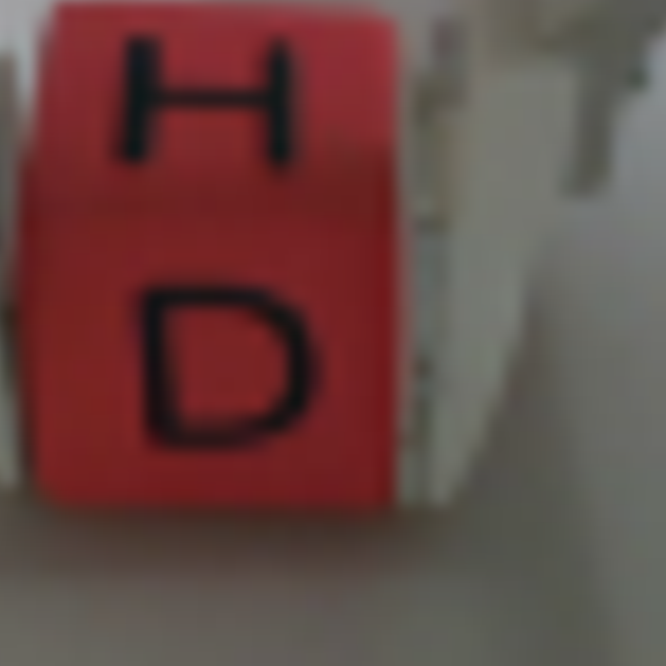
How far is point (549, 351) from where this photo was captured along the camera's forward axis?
0.181 m

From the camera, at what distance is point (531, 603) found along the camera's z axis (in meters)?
0.160

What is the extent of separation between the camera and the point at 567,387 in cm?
17.8

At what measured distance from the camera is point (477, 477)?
0.170 m

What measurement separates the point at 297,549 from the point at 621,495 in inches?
1.16

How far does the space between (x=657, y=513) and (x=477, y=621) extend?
21mm

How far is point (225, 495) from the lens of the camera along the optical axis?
16.9 cm

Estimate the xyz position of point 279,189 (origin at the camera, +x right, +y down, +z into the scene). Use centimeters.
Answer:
(-0.5, -1.2, 16.1)

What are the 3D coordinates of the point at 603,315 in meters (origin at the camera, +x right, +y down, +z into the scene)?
(0.026, -0.002, 0.185)

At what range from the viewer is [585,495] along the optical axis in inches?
6.64

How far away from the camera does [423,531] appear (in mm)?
165

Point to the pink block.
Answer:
(225, 261)

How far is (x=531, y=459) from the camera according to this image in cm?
17.1
